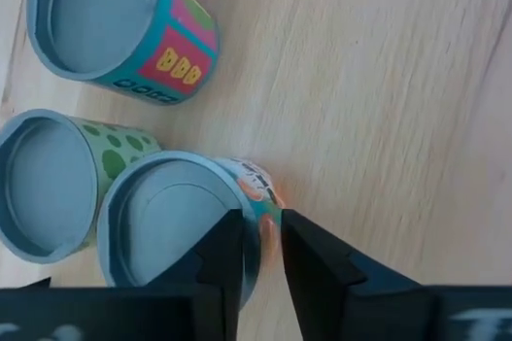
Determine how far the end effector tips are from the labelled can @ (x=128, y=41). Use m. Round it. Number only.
0.09
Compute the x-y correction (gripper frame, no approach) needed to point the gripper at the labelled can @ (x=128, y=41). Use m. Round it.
left: 0.05, up: 0.06
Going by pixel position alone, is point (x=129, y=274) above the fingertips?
no
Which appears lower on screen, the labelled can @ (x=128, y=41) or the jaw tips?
the jaw tips
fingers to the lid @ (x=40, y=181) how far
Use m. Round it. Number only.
0.10
